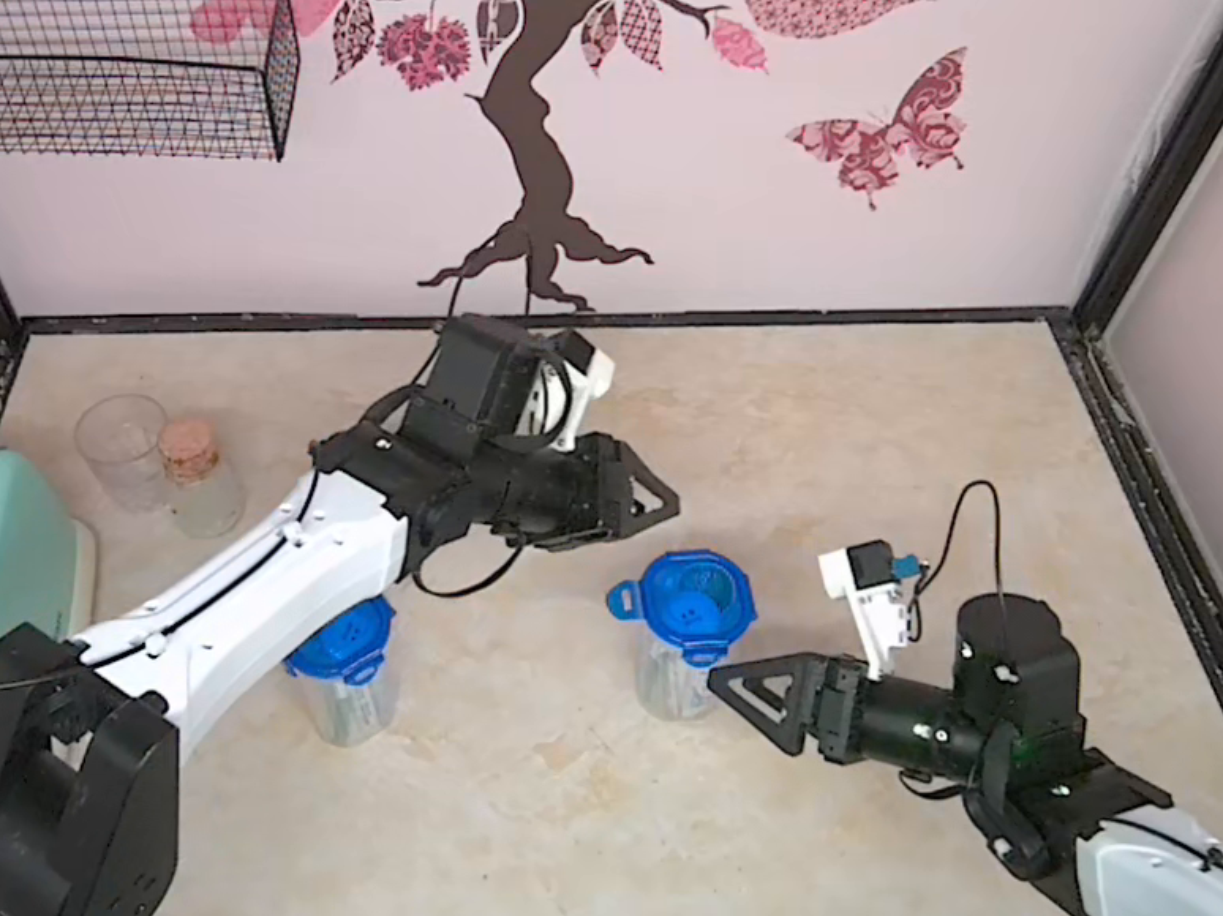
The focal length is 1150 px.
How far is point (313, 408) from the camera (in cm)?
117.6
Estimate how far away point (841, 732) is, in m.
0.724
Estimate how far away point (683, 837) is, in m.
0.888
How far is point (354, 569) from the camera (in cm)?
59.3
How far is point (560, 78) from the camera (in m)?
1.068
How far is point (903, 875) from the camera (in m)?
0.865
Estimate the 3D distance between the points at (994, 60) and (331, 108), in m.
0.625
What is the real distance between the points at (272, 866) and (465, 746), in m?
0.174
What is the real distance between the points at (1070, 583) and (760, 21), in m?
0.579
